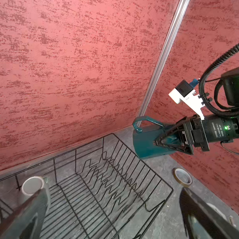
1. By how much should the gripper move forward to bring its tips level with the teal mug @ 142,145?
Roughly 215 mm ahead of the tips.
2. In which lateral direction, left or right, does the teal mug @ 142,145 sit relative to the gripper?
That's right.
